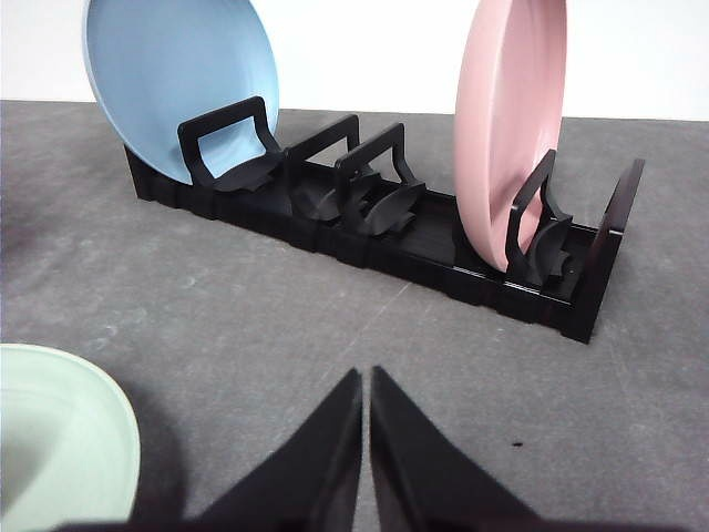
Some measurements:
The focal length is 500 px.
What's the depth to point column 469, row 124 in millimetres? 254
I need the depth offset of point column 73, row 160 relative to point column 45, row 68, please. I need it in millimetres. -168
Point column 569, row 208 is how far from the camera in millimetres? 455
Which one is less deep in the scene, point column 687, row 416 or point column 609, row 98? point column 687, row 416
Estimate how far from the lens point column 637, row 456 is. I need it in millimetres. 242
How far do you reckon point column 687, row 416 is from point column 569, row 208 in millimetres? 233
